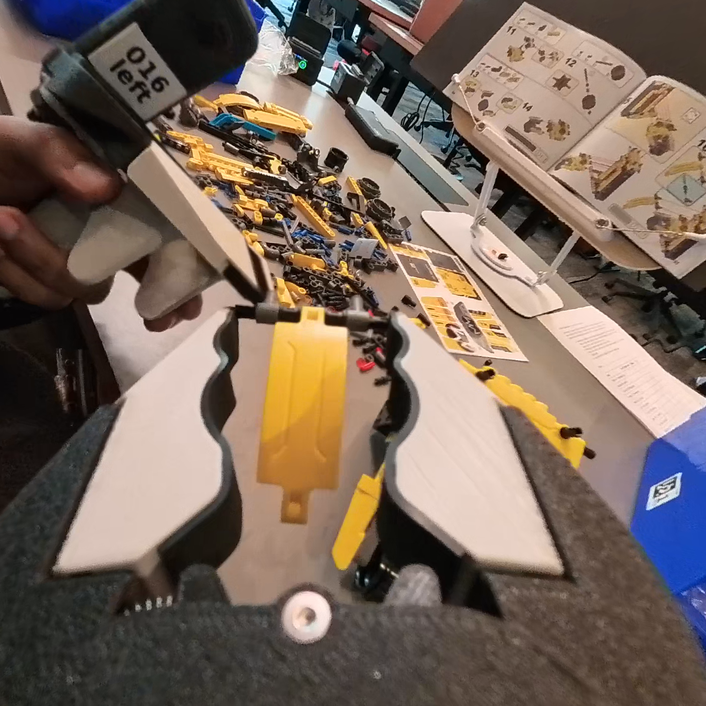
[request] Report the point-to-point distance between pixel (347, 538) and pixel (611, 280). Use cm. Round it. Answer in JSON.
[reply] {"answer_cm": 431}
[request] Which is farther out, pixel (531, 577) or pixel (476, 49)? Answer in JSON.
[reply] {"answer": "pixel (476, 49)"}
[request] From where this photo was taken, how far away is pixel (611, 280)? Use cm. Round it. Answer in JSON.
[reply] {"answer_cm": 384}
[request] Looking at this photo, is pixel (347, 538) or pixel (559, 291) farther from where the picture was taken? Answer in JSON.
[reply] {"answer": "pixel (559, 291)"}
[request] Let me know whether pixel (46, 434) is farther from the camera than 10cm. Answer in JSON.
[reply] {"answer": true}
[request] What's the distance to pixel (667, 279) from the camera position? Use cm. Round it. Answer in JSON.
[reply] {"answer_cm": 171}
